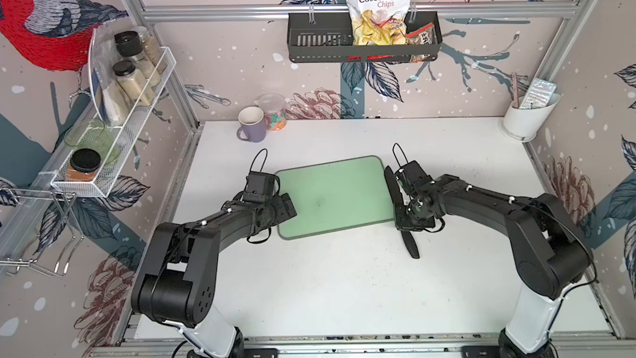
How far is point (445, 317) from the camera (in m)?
0.824
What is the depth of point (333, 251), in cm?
92.0
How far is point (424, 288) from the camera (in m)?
0.866
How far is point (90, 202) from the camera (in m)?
0.789
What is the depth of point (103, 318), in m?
0.813
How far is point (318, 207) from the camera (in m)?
0.996
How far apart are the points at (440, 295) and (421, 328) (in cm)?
9.9
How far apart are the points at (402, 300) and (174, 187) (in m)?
0.777
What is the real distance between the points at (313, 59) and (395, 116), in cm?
43.9
